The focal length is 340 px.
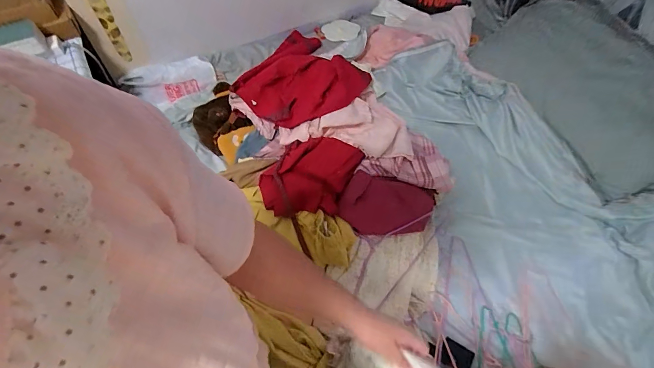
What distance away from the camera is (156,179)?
0.208m

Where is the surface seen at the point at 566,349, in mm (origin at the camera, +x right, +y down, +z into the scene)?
(540, 375, 798)

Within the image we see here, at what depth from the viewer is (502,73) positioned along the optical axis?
1.350 metres

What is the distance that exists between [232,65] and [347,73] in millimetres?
395

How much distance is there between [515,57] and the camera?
1.307 m

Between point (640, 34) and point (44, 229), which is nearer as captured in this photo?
point (44, 229)

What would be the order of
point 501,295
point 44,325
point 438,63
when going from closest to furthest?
point 44,325, point 501,295, point 438,63

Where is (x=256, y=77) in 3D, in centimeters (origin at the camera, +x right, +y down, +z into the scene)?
(-22.6, -33.9, 105.3)

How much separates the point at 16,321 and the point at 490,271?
96.5 centimetres

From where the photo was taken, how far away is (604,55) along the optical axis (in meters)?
1.126

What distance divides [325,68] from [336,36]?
316 mm

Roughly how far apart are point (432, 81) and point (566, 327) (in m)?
0.819

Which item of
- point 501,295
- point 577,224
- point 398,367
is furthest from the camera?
point 577,224

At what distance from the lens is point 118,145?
182 millimetres

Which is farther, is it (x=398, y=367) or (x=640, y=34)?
(x=640, y=34)

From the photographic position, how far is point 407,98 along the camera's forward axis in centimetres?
116.3

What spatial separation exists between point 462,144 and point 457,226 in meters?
0.303

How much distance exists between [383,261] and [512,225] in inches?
16.22

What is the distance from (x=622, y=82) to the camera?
3.707 ft

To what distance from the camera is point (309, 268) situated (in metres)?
0.425

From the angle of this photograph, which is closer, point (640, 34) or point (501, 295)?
point (501, 295)

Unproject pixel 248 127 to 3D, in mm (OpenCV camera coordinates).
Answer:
(-242, -174, 1019)

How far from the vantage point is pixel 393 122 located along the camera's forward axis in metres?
1.011
